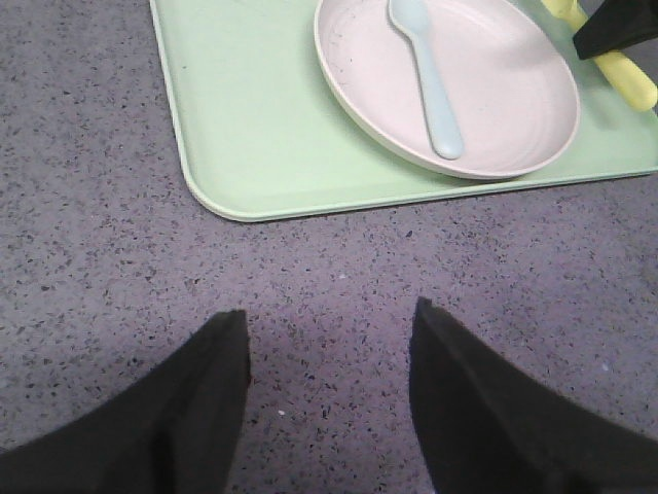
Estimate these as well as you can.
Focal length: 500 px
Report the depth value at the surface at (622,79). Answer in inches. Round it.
14
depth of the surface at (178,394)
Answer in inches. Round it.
3
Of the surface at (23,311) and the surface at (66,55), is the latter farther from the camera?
Yes
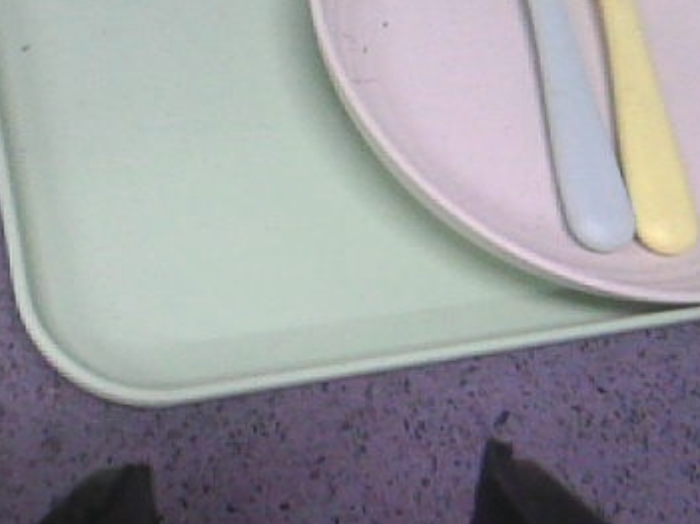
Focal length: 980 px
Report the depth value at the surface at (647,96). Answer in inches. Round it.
13
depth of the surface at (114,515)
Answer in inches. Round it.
4
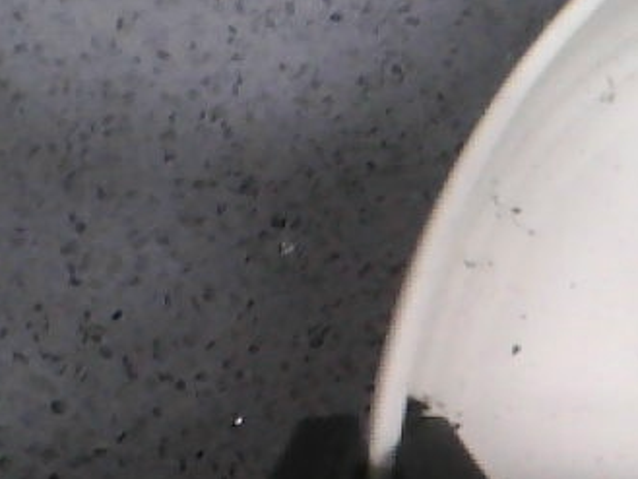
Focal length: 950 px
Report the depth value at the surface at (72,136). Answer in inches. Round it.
8
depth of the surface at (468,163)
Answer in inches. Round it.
5
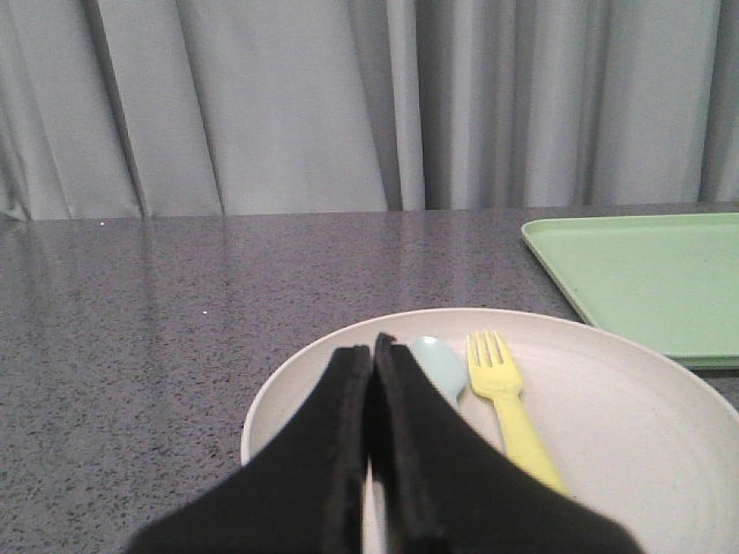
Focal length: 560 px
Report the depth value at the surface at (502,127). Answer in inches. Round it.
26
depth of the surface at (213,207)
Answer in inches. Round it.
26
